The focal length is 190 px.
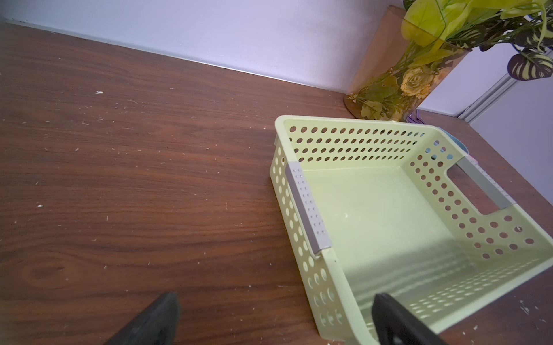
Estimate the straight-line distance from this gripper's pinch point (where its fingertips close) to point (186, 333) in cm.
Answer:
11.5

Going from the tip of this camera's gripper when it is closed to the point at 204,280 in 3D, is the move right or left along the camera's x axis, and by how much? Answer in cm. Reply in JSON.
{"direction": "left", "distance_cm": 6.9}

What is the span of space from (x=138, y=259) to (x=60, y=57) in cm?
36.2

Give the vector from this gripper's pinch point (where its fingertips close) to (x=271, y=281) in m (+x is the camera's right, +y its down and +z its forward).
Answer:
(-0.006, 0.041, 0.104)

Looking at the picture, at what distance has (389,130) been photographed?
0.307 metres

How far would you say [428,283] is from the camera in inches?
9.68

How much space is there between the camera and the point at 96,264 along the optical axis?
0.169 metres

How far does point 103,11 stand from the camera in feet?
1.098

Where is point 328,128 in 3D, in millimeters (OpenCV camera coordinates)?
(69, -73, 259)

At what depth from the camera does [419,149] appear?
354 mm

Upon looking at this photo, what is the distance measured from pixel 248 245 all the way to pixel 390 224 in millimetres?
211

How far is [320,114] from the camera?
425 mm

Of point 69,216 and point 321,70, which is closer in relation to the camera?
point 69,216

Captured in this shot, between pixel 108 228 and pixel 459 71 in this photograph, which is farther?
pixel 459 71

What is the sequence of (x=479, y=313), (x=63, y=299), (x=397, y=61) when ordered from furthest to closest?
(x=397, y=61)
(x=479, y=313)
(x=63, y=299)

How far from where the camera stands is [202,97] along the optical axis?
13.69 inches

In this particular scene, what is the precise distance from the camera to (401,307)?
8.1 centimetres

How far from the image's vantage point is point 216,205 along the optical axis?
0.759ft

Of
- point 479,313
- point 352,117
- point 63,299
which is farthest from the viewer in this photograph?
point 352,117

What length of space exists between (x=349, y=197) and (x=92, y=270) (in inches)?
11.80

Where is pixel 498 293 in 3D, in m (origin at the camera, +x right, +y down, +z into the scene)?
(0.182, 0.081, 0.158)

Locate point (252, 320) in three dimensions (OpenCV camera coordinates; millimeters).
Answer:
(-22, 113, 176)

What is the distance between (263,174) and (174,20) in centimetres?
33.0

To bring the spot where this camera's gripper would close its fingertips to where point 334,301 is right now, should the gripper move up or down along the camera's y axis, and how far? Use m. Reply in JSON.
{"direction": "down", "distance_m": 0.026}

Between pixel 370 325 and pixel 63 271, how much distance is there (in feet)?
0.880

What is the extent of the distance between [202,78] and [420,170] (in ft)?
1.456

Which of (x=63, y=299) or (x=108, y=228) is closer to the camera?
(x=63, y=299)
